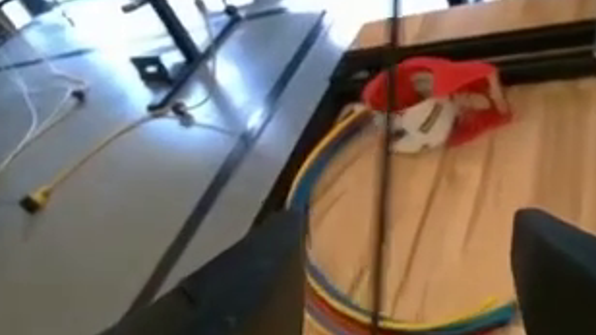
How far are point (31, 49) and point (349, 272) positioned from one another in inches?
170.42

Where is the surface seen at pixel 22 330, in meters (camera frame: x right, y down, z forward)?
(-0.872, 0.516, 2.082)

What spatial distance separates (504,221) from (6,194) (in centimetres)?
282.7

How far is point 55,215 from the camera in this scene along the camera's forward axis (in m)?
2.58

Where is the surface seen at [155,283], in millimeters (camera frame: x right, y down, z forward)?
(-431, 355, 1977)

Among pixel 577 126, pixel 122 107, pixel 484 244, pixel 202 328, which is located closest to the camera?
pixel 202 328

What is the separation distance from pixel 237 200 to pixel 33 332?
0.75 meters

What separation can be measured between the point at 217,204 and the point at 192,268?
0.908 feet

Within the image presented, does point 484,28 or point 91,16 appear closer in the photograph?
point 484,28

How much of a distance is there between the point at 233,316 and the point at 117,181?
2.61 m

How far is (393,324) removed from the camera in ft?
1.51

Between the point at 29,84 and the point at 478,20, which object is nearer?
the point at 478,20

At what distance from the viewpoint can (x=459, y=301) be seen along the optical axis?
18.00 inches

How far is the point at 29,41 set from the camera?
4.49 metres

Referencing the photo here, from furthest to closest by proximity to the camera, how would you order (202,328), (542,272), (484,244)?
(484,244) > (542,272) > (202,328)

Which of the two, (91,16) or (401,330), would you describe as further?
(91,16)

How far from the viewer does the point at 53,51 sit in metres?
4.18

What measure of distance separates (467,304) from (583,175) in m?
0.15

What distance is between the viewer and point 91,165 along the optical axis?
277.5 cm

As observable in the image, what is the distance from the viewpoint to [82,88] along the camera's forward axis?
11.595ft

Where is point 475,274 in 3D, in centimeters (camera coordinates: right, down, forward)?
(13.4, 8.0, 46.9)

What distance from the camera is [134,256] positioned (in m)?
2.13

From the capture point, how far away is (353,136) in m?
0.67
